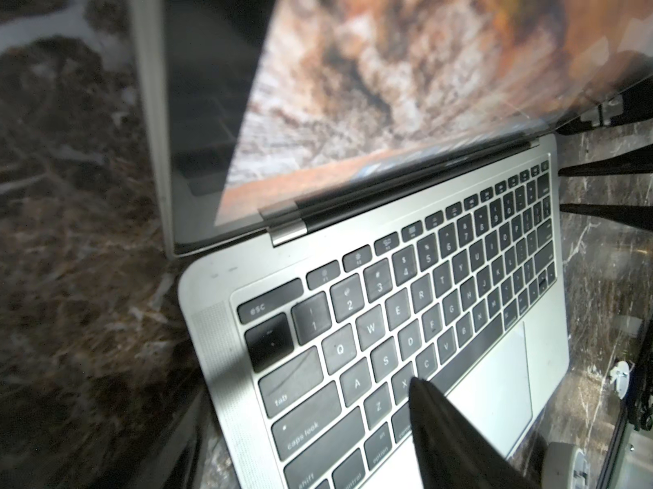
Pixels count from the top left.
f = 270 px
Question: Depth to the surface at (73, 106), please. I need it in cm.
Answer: 7.0 centimeters

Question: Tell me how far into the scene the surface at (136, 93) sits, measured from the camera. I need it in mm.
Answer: 78 millimeters

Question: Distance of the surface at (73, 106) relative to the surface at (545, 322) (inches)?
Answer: 13.2 inches

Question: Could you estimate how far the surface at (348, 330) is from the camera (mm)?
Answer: 122 millimeters

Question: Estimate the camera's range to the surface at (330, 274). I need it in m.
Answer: 0.115 meters

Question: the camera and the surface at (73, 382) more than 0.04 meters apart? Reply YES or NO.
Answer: YES

